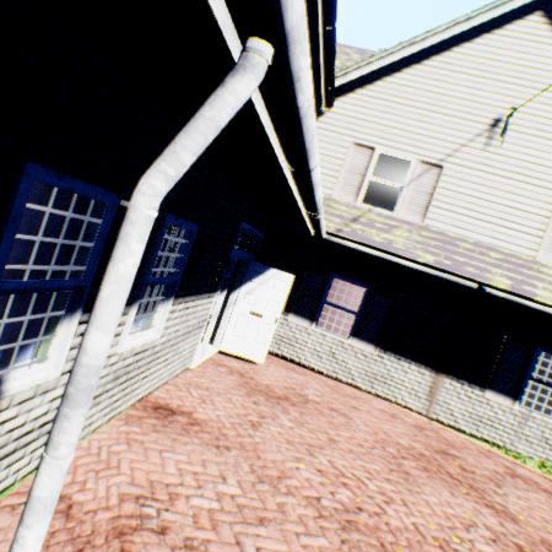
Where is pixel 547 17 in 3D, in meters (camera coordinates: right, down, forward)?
(6.59, -6.37, 9.98)

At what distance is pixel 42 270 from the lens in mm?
2943

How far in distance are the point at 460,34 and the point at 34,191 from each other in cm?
1143

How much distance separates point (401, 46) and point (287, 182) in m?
8.34

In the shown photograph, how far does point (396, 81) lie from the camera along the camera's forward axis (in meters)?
10.4

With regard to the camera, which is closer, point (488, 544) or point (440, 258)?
point (488, 544)

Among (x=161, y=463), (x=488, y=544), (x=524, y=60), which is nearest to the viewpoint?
(x=161, y=463)

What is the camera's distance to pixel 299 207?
542 centimetres

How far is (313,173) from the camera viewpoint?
3326 mm

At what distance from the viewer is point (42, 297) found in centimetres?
312

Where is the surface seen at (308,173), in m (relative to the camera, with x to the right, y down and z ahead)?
(0.25, -0.86, 3.26)

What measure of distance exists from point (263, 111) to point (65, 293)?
87.1 inches

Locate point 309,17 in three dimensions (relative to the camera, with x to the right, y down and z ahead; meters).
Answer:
(0.58, -4.64, 6.86)

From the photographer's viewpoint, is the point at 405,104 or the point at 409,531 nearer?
the point at 409,531

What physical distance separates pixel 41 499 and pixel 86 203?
95.9 inches

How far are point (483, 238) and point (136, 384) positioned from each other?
894cm

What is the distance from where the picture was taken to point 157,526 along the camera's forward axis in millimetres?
3422

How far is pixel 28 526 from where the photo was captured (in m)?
1.49

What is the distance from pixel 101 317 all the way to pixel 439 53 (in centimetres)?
1171

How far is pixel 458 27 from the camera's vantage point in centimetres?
985

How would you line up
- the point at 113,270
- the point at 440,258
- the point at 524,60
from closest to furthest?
1. the point at 113,270
2. the point at 440,258
3. the point at 524,60

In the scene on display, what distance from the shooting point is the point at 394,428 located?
8.56 metres
